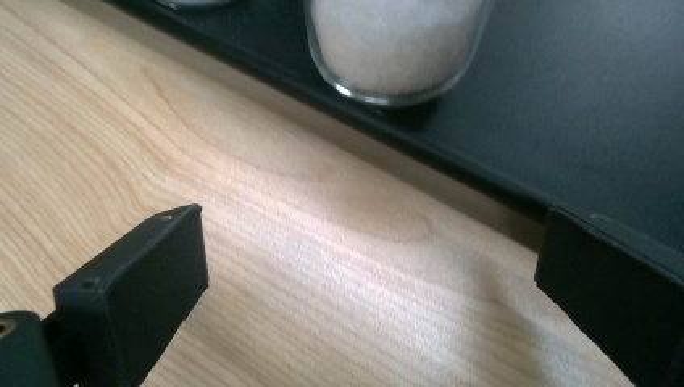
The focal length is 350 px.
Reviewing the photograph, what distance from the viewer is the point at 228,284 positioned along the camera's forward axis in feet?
0.36

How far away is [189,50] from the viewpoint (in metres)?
0.16

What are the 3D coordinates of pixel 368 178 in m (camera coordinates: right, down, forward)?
(0.010, -0.005, 0.128)

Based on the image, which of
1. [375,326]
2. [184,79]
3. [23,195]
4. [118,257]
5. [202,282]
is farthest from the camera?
[184,79]

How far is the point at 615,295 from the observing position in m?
0.07

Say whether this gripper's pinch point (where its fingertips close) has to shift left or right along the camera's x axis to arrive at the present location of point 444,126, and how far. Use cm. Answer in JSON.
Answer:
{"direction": "right", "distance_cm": 2.8}

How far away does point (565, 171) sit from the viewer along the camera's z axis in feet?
0.38

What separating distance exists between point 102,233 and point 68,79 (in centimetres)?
8.0

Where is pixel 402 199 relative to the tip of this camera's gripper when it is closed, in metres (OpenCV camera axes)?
(0.013, -0.004, 0.012)

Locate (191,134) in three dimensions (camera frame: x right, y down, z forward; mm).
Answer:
(-59, -23, 138)

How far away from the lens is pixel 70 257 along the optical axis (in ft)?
0.38

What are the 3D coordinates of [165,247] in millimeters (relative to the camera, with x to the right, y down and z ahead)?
(-35, 11, 69)

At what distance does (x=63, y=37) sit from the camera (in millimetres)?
164

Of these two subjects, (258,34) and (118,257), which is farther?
(258,34)

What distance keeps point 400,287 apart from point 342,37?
77mm

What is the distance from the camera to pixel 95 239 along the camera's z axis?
0.386 feet

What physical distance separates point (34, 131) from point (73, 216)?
0.05 m

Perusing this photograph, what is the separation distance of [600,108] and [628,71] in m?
0.03

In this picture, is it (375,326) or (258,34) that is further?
(258,34)

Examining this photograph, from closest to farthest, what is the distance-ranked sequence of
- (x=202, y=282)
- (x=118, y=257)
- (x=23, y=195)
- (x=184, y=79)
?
(x=118, y=257)
(x=202, y=282)
(x=23, y=195)
(x=184, y=79)

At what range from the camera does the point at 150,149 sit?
0.442 feet

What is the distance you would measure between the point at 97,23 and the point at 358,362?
0.19 m

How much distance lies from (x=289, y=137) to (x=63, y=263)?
8.7 centimetres

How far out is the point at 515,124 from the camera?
12.5 cm

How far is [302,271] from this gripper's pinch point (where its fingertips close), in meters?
0.03

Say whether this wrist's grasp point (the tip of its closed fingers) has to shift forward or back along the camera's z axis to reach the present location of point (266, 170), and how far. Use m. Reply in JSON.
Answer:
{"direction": "forward", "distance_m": 0.018}
